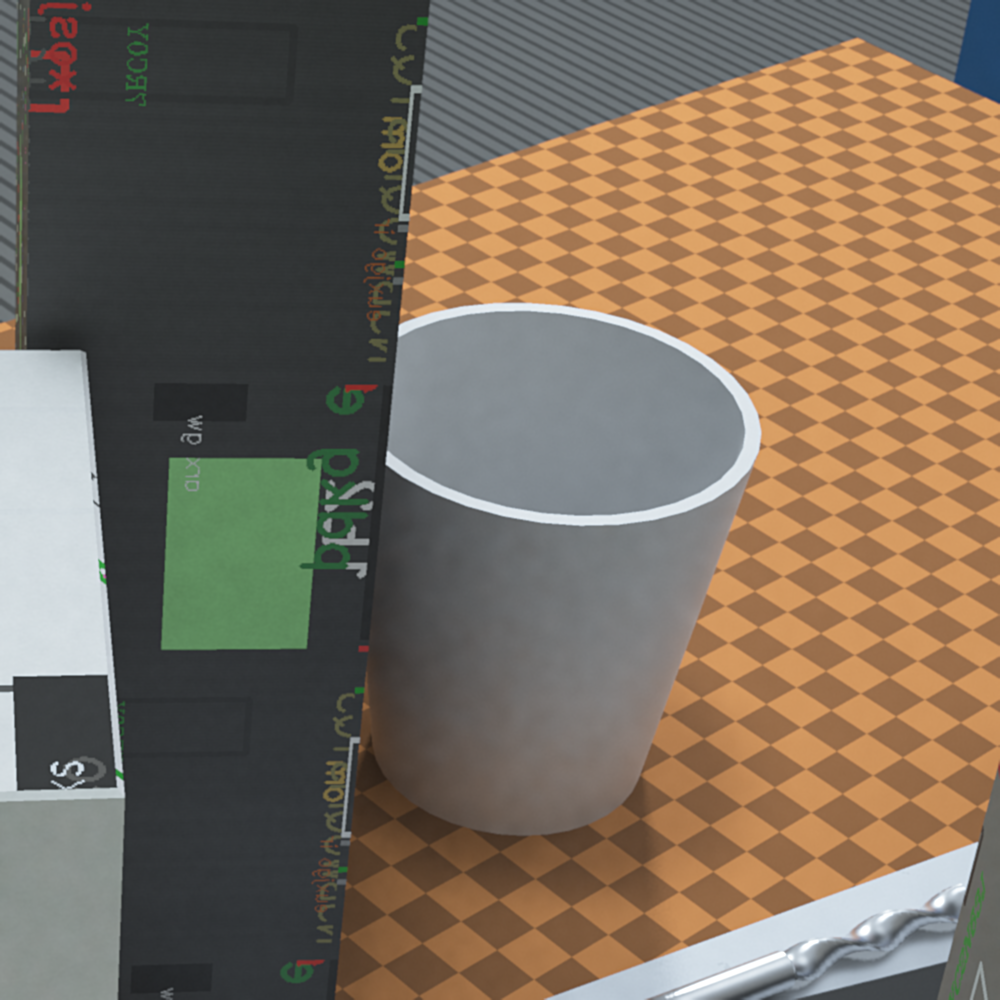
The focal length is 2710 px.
Input: Looking at this photo, what's the depth of the cup at 535,606? Reply in plain English.
Output: The z-distance from the camera to the cup at 535,606 is 19.9 in.
Input: Check if point 320,819 is closer to camera than point 944,930.
Output: Yes
Input: How far would I have to move to get from point 320,819 to the cup at 535,606 in a straight line? Reply in plain English.
Output: Measured in 3D, the distance from point 320,819 to the cup at 535,606 is 2.9 in.
Input: When you look at this picture and think about how far things are from the camera, which would you say is nearer, point 11,155 or point 770,629? Reply in plain English.
Output: Of the two, point 11,155 and point 770,629, the one nearest the camera is point 770,629.
Input: Tell me which of point 474,572 and point 90,475 sits nearer to the lens. Reply in plain English.
Output: Of point 474,572 and point 90,475, the shallower in depth is point 90,475.
Input: What's the camera's distance to point 111,384? Reply in plain English.
Output: From where the picture was taken, point 111,384 is about 15.7 in away.
